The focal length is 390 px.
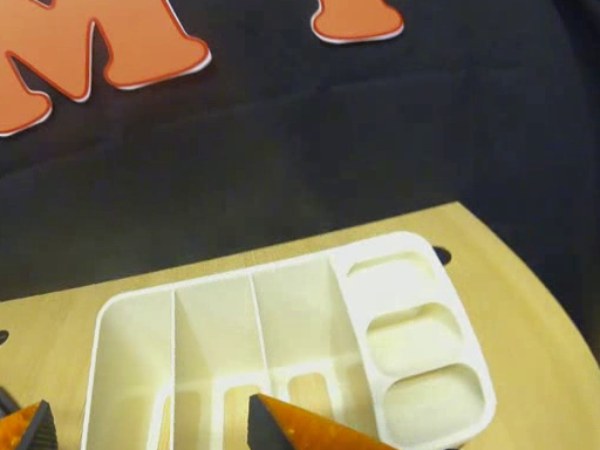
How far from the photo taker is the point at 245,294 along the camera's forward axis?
370 mm

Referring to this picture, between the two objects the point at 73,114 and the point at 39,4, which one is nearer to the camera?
the point at 39,4

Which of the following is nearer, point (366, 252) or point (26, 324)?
point (366, 252)

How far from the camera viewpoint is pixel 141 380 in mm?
367

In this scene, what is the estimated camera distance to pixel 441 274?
0.32m

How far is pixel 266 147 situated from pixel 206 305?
12.12 inches

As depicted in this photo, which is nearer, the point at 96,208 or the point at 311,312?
the point at 311,312

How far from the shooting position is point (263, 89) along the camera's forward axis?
0.51 metres

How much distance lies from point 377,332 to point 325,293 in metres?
0.10

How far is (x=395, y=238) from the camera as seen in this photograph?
36.0cm

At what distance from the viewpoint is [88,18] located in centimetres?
37.3

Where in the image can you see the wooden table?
(536, 425)

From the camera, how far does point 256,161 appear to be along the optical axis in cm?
58.0

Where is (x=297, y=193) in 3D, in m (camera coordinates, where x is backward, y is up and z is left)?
(-0.638, 0.058, 0.003)

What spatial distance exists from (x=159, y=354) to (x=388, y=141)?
1.663 feet

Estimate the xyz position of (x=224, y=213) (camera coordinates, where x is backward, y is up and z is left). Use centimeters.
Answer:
(-62.7, 2.1, 12.7)

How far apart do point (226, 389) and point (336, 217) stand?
0.39 meters

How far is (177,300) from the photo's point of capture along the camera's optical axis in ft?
1.17
